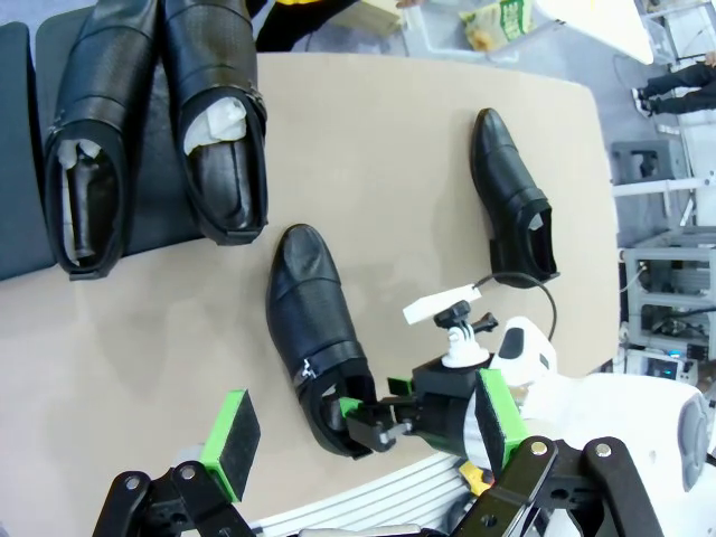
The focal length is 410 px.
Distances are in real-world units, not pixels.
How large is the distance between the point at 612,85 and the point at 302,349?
305.5 cm

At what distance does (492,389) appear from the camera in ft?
0.398

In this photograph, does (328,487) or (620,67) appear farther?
(620,67)

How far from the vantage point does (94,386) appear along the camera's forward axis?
1.268ft

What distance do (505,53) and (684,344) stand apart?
1.971 meters

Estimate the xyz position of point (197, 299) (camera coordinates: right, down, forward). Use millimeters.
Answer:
(-187, 27, 436)

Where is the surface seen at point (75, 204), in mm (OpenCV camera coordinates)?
(-245, -61, 283)

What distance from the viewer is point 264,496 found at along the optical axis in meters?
0.477

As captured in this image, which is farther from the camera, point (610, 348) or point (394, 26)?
point (394, 26)

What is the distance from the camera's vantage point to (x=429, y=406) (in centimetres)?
33.2

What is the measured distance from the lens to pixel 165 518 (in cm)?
8.5

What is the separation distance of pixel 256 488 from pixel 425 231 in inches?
16.45

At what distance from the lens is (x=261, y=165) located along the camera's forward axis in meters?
0.317

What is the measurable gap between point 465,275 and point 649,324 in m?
2.371

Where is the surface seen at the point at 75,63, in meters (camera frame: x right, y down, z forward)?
(-0.236, -0.174, 0.241)

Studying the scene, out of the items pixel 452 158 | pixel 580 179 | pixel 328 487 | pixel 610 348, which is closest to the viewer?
pixel 328 487

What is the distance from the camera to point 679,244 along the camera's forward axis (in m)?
2.218

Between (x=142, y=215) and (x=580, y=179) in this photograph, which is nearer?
(x=142, y=215)

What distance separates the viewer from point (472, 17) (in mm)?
1632

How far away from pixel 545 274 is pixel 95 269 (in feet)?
1.785

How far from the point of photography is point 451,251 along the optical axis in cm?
57.7

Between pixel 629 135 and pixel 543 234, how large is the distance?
2711mm

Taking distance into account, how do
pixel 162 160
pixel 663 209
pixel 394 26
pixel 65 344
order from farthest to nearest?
pixel 663 209
pixel 394 26
pixel 65 344
pixel 162 160
